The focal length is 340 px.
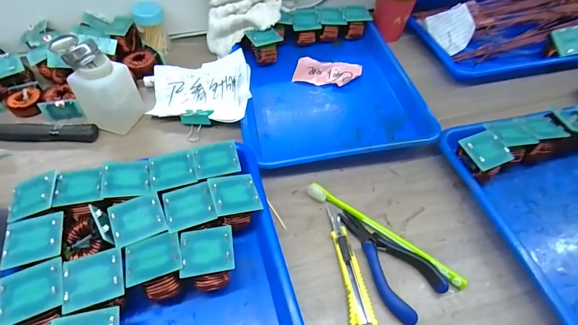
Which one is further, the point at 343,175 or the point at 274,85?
the point at 274,85

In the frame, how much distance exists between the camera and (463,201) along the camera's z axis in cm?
40.9

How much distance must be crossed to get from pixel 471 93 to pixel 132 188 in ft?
1.712

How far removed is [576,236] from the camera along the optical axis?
1.264 feet

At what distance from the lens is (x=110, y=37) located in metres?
0.518

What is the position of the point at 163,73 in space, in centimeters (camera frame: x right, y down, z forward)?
(-18.3, -13.0, 49.3)

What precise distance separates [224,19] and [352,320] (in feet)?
1.513

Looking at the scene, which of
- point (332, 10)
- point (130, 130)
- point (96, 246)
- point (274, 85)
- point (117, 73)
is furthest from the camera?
point (332, 10)

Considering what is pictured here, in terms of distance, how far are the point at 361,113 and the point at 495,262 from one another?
0.250m

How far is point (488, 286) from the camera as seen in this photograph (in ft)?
1.149

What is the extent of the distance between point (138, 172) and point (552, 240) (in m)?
0.463

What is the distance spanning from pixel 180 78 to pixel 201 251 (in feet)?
0.950

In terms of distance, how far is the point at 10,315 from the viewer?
26.9cm

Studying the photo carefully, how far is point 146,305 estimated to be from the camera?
32.1cm

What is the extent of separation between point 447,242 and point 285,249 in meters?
0.179

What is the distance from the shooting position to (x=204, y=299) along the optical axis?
324 millimetres

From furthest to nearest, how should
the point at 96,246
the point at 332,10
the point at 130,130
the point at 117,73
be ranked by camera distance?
the point at 332,10, the point at 130,130, the point at 117,73, the point at 96,246

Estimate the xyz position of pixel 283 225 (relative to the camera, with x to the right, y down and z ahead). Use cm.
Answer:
(-0.6, 7.0, 38.0)

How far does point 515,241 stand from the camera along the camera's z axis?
350mm

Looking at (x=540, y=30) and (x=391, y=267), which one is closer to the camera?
(x=391, y=267)

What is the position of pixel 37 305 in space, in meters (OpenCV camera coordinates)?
(-0.204, 0.116, 0.275)

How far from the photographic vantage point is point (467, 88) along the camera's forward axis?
56.4cm

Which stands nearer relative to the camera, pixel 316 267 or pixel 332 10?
pixel 316 267
